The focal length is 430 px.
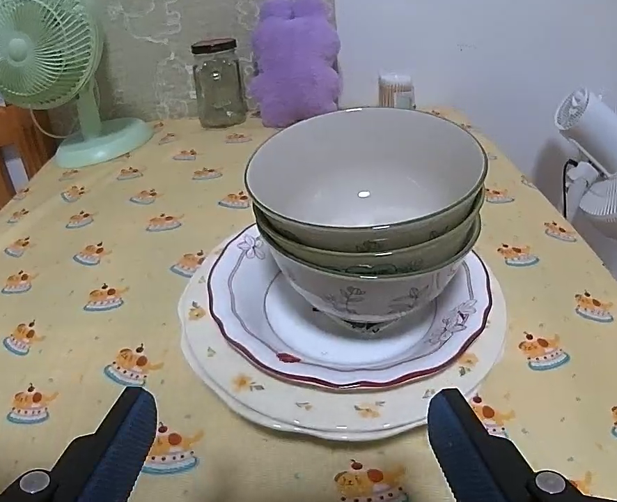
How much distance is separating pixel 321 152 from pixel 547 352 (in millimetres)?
210

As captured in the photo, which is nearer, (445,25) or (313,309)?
(313,309)

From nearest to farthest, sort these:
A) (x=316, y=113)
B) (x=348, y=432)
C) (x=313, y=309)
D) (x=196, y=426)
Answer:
(x=348, y=432)
(x=196, y=426)
(x=313, y=309)
(x=316, y=113)

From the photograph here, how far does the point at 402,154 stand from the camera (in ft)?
0.83

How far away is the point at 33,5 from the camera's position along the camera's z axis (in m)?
0.40

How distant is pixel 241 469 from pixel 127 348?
0.13m

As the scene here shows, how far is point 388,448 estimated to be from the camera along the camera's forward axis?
0.711 ft

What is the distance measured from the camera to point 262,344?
226 mm

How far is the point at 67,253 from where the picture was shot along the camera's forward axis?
391mm

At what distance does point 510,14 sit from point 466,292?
2.198ft

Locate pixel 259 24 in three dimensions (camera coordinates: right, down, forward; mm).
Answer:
(-76, -370, 626)

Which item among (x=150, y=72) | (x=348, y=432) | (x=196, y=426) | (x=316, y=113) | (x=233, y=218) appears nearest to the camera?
(x=348, y=432)

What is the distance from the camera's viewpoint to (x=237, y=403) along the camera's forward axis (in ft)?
0.68

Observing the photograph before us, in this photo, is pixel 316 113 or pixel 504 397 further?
pixel 316 113

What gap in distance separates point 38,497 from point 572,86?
0.98m

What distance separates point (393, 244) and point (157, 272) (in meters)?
0.25

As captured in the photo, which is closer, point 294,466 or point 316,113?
point 294,466

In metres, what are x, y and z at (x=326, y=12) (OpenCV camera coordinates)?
(0.032, -0.391, 0.627)

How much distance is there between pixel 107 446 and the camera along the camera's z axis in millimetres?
80

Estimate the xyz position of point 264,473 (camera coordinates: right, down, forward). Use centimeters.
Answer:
(-2.3, 11.9, 20.7)

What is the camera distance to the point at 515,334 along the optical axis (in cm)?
28.5

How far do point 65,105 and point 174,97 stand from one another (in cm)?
22.6

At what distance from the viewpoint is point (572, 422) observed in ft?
0.72
